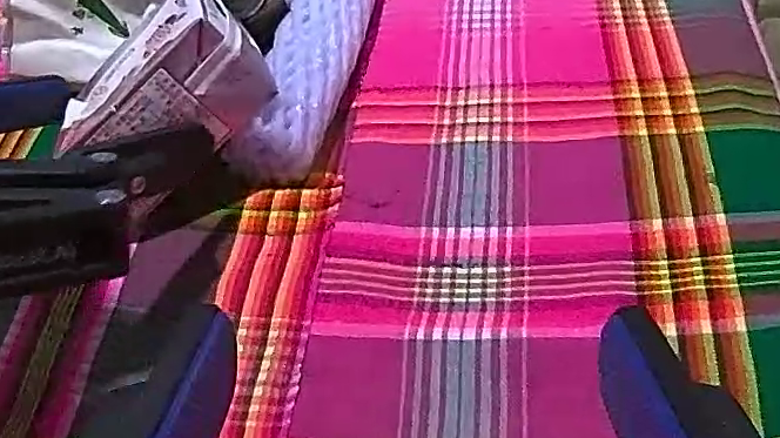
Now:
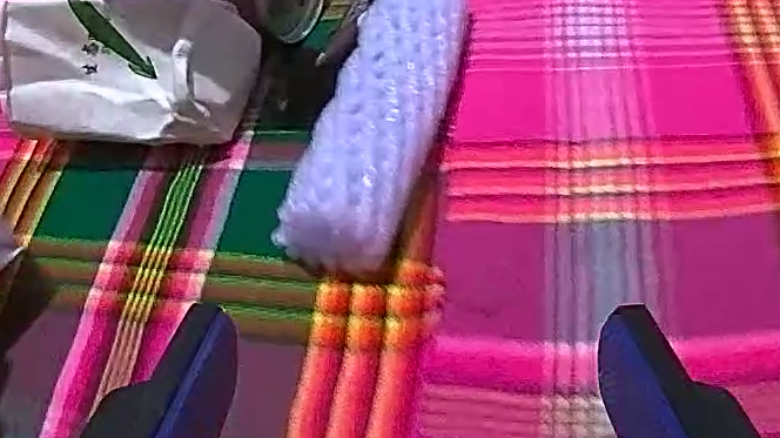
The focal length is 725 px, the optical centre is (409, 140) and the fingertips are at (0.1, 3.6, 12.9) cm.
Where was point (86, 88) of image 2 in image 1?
[73, 46]
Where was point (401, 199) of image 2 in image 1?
[322, 126]
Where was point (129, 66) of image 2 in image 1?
[109, 28]
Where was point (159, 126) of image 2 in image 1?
[130, 75]
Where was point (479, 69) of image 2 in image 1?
[388, 36]
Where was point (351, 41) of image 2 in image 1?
[284, 7]
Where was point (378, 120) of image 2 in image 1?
[306, 66]
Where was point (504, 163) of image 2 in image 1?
[401, 102]
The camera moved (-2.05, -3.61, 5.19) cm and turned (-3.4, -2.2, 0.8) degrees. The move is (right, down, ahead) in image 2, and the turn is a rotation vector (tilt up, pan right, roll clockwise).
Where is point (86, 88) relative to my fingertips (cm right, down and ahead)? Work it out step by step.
In image 1: (73, 46)
Lens distortion: too large to triangulate
Depth ~ 22.2 cm
Right of the camera ~ -10.7 cm
Down from the camera ~ -1.7 cm
Offset = (right, down, depth) - fingertips = (-10.7, -1.7, 22.2) - (0.1, 3.6, 12.9) = (-10.8, -5.3, 9.3) cm
Between the fingers? no
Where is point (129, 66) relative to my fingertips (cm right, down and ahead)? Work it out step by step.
In image 1: (109, 28)
Lens distortion: too large to triangulate
Depth ~ 22.2 cm
Right of the camera ~ -9.1 cm
Down from the camera ~ -2.4 cm
Offset = (right, down, depth) - fingertips = (-9.1, -2.4, 22.2) - (0.1, 3.6, 12.9) = (-9.2, -6.0, 9.3) cm
Between the fingers? no
